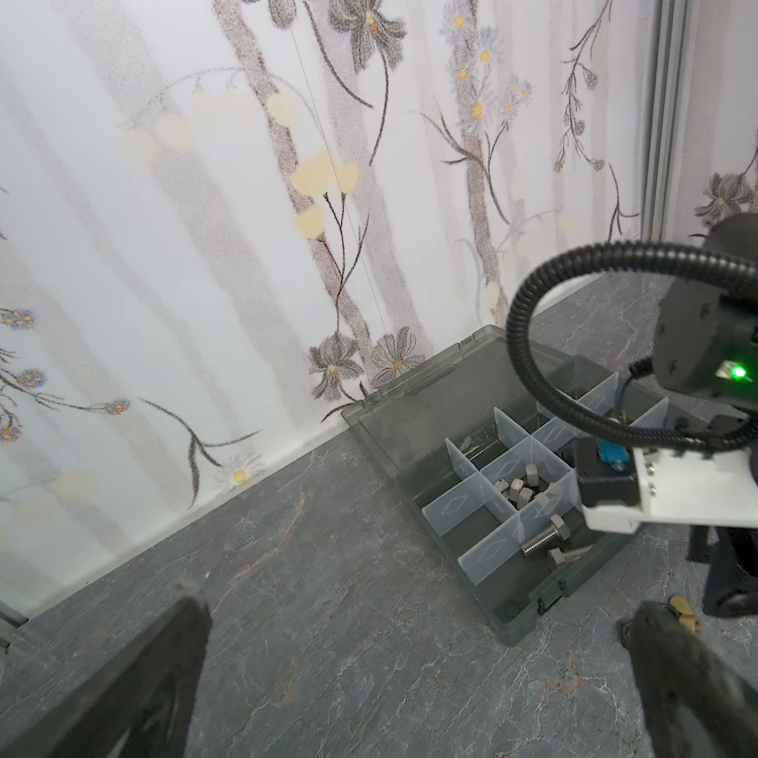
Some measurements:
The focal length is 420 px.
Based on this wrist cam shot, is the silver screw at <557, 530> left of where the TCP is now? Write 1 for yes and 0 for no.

0

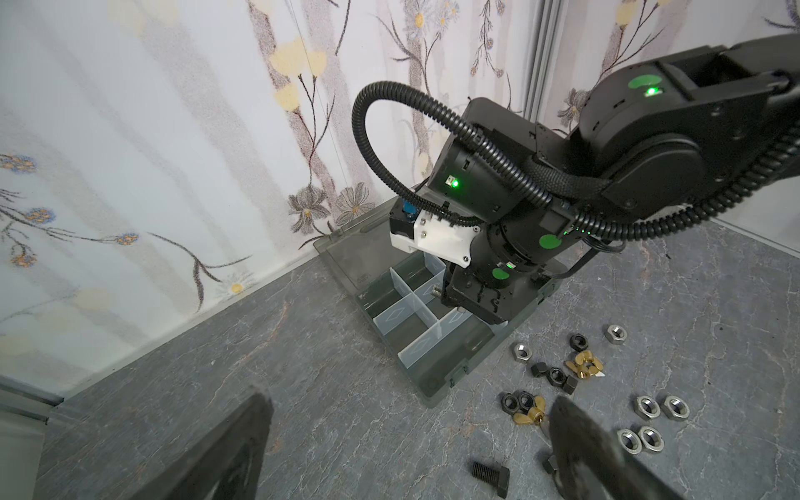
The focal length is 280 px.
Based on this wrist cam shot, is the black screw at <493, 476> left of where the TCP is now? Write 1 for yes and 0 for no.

0

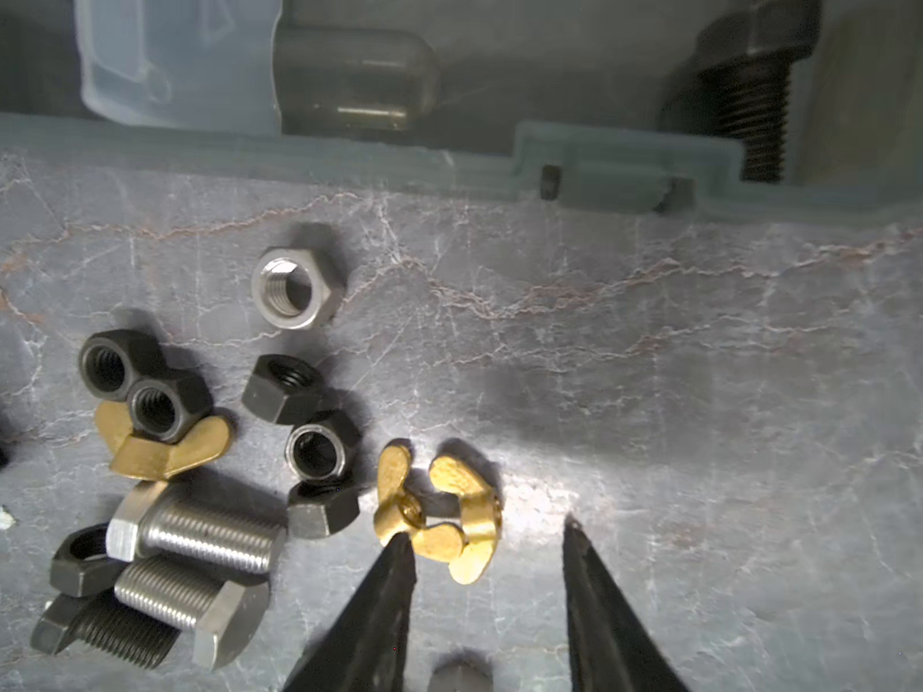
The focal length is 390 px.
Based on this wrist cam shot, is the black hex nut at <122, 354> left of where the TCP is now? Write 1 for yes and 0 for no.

1

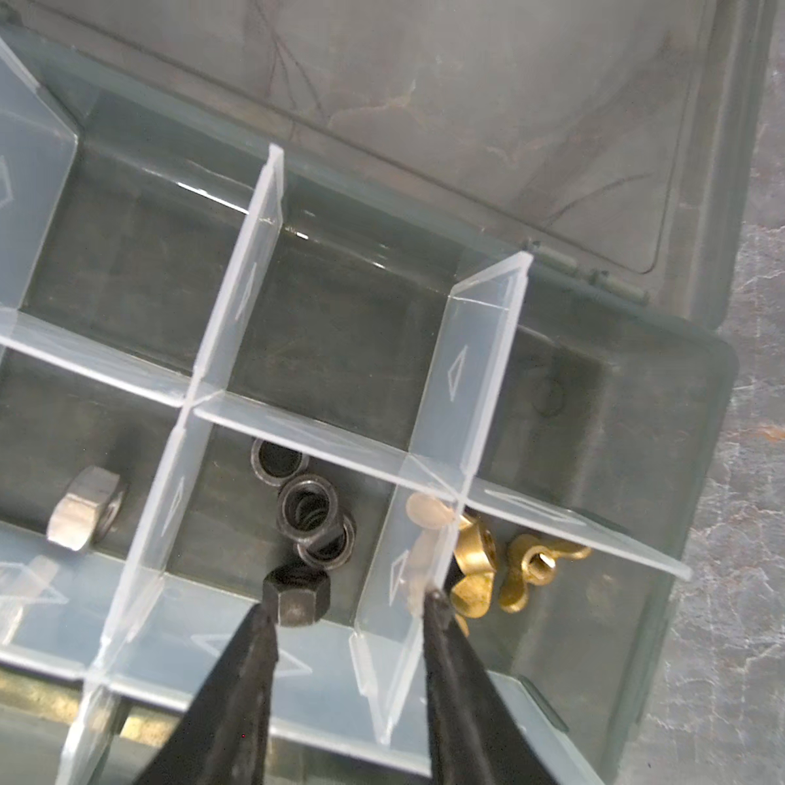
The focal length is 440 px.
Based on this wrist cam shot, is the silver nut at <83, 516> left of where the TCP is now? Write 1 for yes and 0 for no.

1

